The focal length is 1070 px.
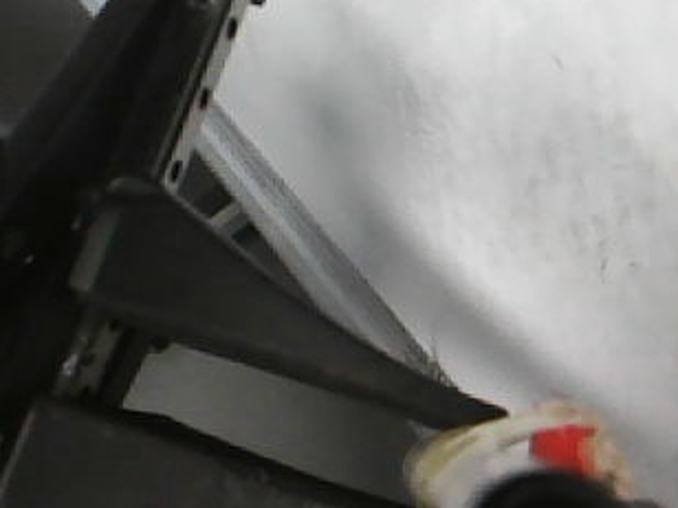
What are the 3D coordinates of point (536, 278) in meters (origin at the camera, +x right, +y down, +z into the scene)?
(0.049, 0.006, 0.267)

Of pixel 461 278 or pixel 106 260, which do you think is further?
pixel 461 278

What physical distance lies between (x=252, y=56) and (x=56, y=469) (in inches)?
8.44

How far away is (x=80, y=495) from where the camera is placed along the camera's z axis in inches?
6.60

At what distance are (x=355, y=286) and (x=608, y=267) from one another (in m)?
0.101

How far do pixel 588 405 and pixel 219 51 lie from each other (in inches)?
4.85

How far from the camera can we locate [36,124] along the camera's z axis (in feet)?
0.608

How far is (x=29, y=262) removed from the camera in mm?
183

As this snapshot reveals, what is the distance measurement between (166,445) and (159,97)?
68 millimetres

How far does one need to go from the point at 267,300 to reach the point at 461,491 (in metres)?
0.056

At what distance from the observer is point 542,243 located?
263 mm

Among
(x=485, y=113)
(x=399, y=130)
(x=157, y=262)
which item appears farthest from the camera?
(x=399, y=130)

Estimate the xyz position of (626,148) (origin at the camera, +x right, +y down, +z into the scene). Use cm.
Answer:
(6.4, -2.4, 23.7)

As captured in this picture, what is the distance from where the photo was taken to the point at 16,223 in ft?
0.586

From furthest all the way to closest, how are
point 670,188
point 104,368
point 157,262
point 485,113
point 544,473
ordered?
point 485,113 → point 670,188 → point 104,368 → point 157,262 → point 544,473

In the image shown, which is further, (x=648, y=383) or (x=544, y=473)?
(x=648, y=383)

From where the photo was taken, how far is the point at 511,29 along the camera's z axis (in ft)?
0.853

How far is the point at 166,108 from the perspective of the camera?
0.202 meters

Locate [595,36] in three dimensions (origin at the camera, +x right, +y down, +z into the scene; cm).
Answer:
(5.7, -4.9, 23.9)

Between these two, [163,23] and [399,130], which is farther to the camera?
[399,130]

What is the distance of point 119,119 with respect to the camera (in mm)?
199

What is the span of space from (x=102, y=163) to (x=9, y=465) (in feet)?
0.183

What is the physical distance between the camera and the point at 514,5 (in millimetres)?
258
